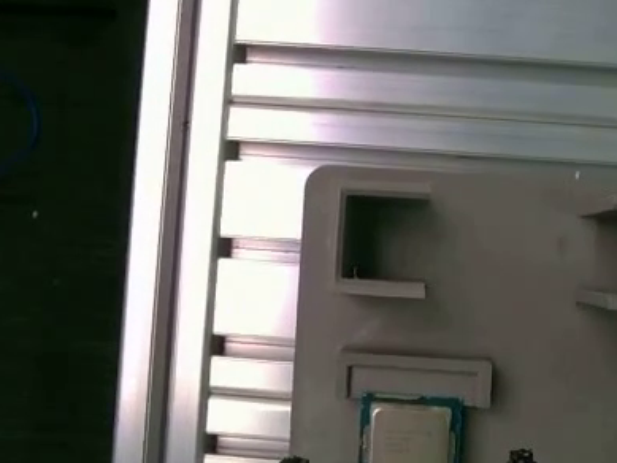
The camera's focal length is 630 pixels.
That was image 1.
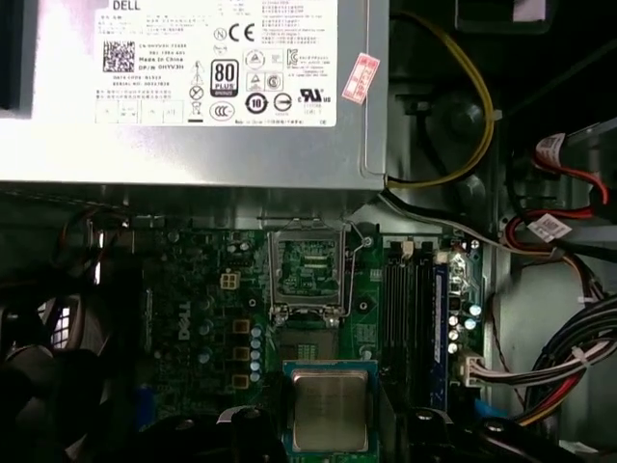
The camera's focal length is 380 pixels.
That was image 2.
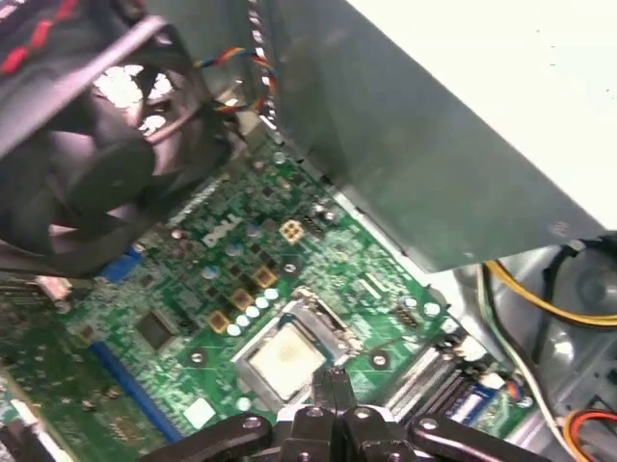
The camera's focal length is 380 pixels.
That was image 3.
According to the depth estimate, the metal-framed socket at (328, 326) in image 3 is 22 centimeters from the camera.
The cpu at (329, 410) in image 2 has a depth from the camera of 15 centimeters.
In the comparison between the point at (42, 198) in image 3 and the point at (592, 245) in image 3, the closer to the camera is the point at (42, 198) in image 3.
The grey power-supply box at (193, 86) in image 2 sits 12 centimeters from the camera.
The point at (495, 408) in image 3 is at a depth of 22 centimeters.
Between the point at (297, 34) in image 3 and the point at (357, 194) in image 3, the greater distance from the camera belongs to the point at (357, 194) in image 3.
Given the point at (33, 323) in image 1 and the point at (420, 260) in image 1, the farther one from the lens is the point at (33, 323) in image 1.
